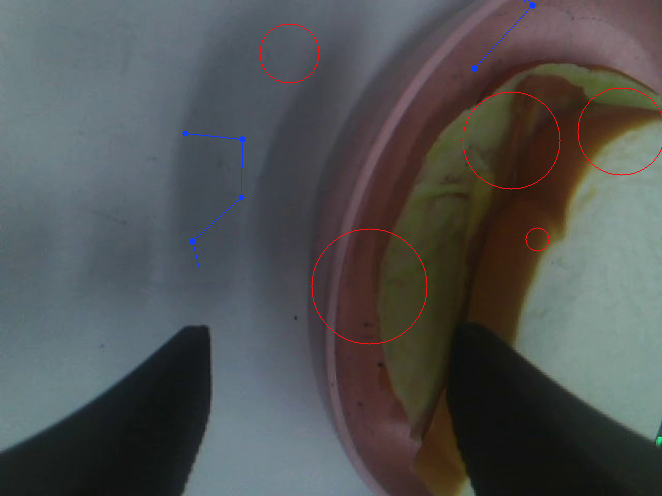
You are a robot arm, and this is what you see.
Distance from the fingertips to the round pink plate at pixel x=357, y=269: 5 centimeters.
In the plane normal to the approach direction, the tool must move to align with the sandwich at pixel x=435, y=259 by 3 centimeters to the right and 0 centimeters up.
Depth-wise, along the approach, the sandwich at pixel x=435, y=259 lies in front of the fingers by 5 centimeters.
